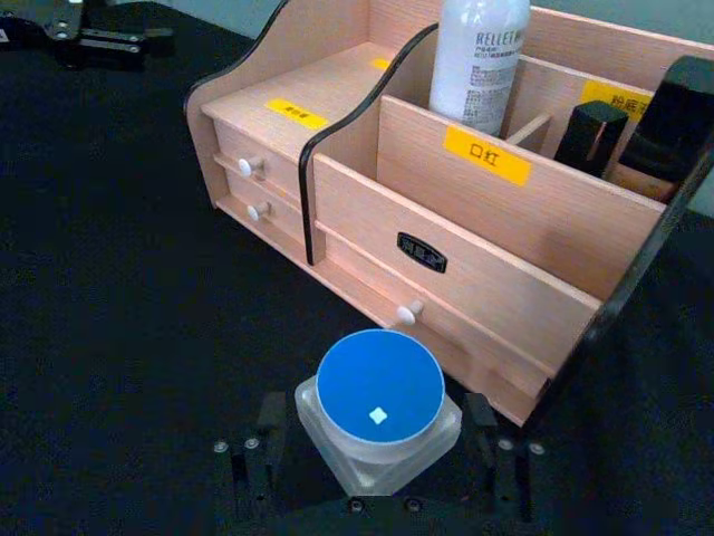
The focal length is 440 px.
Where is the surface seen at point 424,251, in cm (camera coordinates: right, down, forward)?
(3.5, -0.8, 21.6)

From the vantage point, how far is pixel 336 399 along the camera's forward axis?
17.8 cm

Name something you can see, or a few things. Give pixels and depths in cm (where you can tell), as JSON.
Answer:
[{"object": "wooden box", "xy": [502, 239]}, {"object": "yellow label", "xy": [488, 154], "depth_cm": 22.8}, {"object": "small dark plate", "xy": [423, 252], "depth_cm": 21.7}, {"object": "white bottle", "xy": [480, 50], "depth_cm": 21.7}]

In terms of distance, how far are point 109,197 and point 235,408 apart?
0.232 metres

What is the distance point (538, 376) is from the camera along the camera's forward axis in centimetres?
21.5

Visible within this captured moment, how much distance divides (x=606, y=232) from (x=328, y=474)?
175 mm

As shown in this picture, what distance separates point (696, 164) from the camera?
17.9cm

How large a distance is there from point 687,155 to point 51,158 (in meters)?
0.477

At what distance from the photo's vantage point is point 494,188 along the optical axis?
0.775ft

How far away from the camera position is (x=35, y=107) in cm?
46.8

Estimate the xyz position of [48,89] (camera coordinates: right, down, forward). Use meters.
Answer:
(-0.349, -0.204, 0.498)

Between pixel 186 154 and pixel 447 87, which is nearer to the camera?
pixel 447 87

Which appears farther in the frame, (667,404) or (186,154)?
(186,154)

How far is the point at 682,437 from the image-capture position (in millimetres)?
221

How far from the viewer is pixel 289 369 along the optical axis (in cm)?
25.1

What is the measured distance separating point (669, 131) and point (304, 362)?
21.0 cm

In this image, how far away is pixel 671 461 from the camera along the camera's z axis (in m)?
0.213
